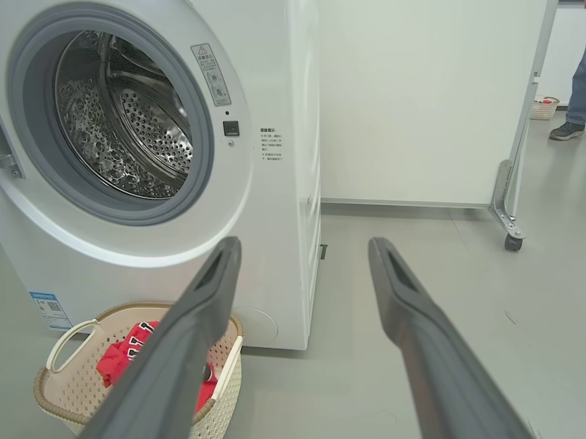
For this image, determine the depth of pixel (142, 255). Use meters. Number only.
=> 0.571
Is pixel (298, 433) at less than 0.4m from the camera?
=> No.
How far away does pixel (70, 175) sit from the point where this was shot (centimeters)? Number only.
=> 56.0
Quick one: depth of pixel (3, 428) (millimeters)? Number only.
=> 513
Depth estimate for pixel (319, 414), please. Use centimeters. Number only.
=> 53.3
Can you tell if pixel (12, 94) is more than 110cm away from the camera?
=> No.
